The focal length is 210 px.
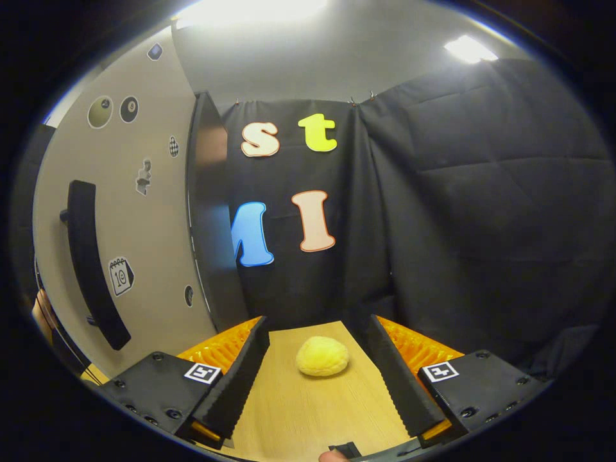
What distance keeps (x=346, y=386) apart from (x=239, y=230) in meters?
0.720

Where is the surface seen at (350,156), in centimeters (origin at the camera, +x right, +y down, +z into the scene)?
(20.5, -42.2, 94.4)

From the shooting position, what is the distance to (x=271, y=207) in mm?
865

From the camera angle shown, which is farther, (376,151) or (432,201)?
(376,151)

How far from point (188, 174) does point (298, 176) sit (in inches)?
24.13

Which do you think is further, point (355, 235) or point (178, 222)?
point (355, 235)

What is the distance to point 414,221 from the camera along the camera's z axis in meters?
0.761

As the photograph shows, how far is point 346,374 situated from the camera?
441 mm

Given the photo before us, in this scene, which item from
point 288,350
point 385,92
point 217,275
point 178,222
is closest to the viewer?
point 178,222

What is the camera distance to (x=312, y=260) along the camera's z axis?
894mm

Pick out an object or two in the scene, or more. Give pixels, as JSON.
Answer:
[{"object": "wooden table", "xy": [303, 410]}]

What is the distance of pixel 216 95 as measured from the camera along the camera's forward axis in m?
0.833

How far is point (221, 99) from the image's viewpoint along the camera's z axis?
837 millimetres

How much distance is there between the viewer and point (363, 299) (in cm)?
91.8

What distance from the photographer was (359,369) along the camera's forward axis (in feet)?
1.498

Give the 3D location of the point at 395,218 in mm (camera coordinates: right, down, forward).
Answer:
(371, -62, 816)

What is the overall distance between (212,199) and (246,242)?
1.130 ft

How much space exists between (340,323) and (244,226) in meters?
0.624
